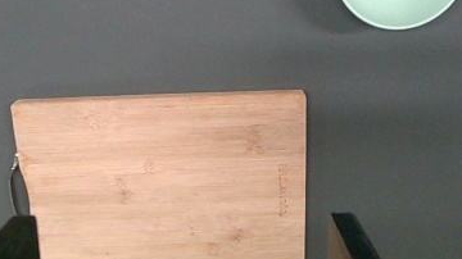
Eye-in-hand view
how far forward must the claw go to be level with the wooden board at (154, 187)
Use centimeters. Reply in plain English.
Roughly 40.8 centimetres.
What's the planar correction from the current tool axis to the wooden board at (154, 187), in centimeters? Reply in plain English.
Go 6.3 centimetres to the left and 12.6 centimetres down.
